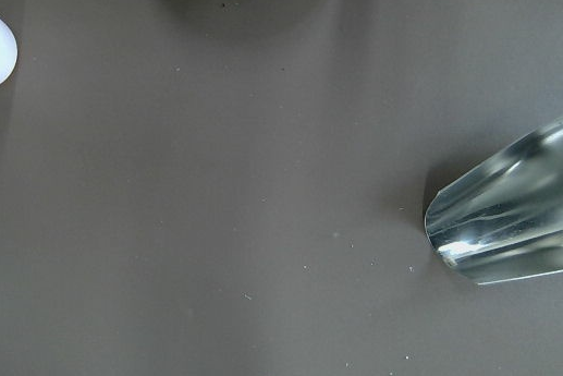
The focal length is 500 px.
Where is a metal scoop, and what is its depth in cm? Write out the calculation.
Location: (518, 203)
Opposite edges: (503, 149), (525, 278)
Apparent size = √((525 - 503)² + (278 - 149)²) = 131 px
Actual size ≈ 9.0 cm
Depth = focal length · actual size / apparent size = 500 · 9.0 / 131 = 34.4 cm
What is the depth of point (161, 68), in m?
0.376
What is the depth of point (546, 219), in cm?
33.6
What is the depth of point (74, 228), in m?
0.376
